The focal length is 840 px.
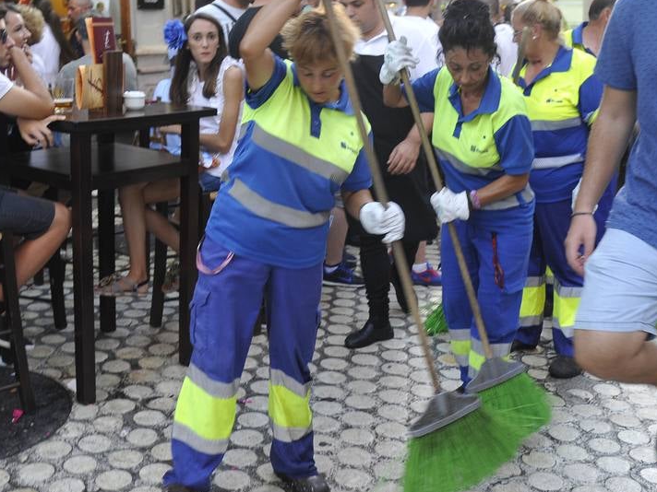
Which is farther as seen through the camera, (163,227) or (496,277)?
(163,227)

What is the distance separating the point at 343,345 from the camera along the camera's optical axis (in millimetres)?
4753

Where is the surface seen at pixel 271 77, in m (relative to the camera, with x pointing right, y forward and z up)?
(-0.19, 2.79, 0.56)

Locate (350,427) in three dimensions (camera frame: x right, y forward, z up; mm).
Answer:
(91, 3760, -794)

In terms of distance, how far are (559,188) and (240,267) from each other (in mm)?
2047

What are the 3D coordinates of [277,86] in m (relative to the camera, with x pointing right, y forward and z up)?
(-0.17, 2.81, 0.54)

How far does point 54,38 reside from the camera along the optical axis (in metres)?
6.57

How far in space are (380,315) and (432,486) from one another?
2176 millimetres

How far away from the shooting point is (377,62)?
15.2 feet

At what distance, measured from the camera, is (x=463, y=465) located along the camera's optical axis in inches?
105

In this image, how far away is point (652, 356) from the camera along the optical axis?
2.44m

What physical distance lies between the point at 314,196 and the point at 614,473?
168 centimetres

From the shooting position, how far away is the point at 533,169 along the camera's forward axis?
4.26m

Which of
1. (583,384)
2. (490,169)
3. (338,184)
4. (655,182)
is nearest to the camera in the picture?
(655,182)

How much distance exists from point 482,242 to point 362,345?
1.33m

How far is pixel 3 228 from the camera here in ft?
11.6

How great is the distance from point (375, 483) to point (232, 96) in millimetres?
2045

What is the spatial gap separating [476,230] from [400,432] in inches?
36.7

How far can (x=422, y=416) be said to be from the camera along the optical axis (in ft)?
8.91

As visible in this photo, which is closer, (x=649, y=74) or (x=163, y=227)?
(x=649, y=74)

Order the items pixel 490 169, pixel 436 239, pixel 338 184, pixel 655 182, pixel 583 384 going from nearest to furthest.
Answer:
pixel 655 182 < pixel 338 184 < pixel 490 169 < pixel 583 384 < pixel 436 239

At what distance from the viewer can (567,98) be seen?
4.16 metres

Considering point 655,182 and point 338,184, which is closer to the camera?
point 655,182
